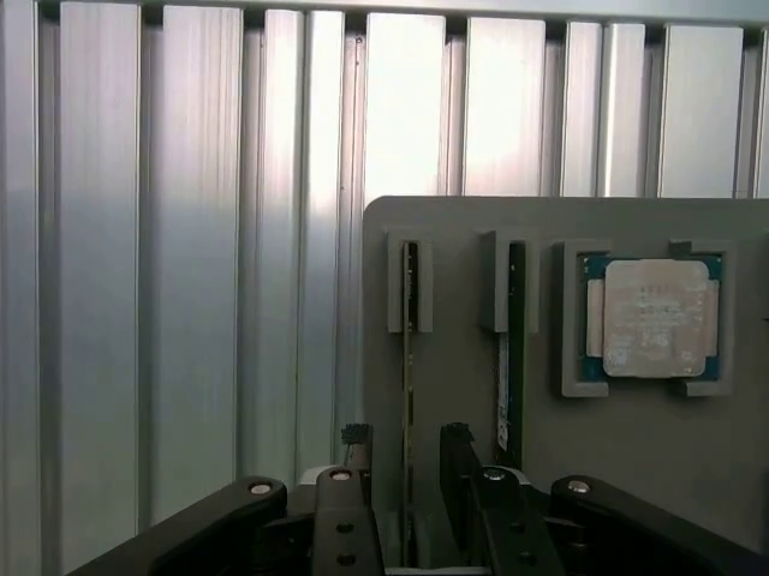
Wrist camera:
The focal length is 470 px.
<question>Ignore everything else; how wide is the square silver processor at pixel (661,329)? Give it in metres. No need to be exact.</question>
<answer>Roughly 0.04 m.</answer>
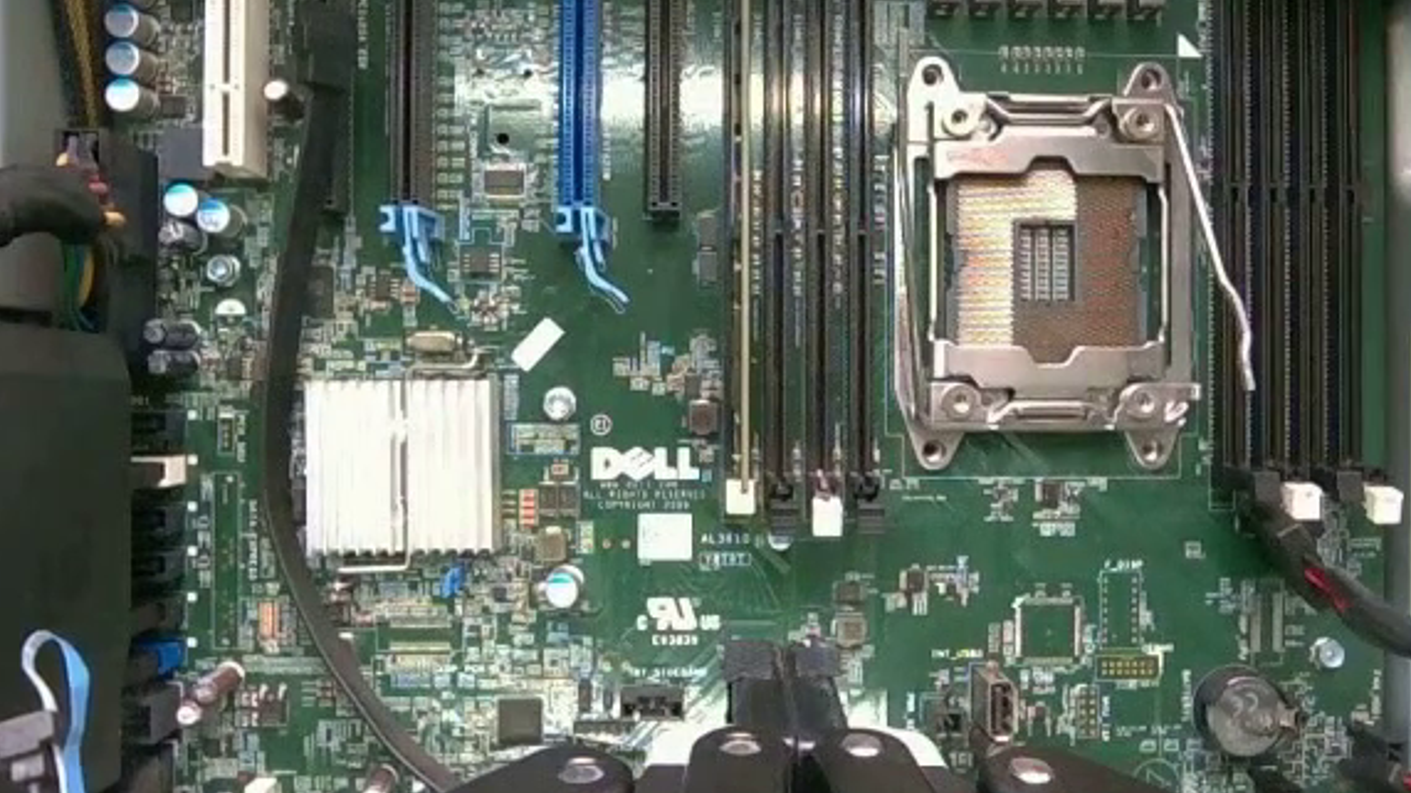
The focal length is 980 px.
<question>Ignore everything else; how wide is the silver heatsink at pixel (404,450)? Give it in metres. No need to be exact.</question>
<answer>Roughly 0.05 m.</answer>
